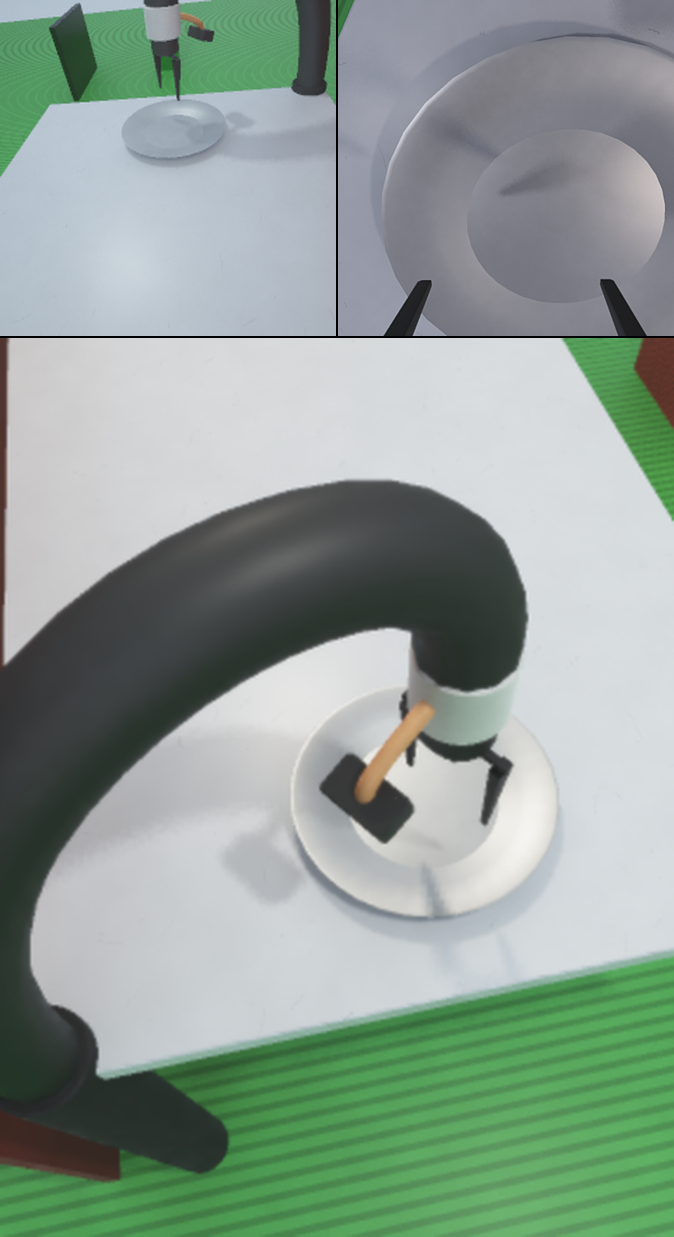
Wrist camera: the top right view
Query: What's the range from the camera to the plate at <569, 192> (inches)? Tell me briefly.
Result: Seen from the camera, the plate at <569, 192> lies at a depth of 7.9 inches.
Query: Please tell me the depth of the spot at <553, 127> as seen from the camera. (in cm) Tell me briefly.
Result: The spot at <553, 127> sits 18.4 centimeters from the camera.
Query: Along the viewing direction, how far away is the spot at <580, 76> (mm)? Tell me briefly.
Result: The depth of the spot at <580, 76> is 163 millimeters.
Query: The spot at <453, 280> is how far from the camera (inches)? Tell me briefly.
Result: The spot at <453, 280> lies at roughly 8.7 inches from the camera.
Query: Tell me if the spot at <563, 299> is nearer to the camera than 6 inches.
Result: nope
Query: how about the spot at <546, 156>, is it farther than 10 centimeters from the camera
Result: yep
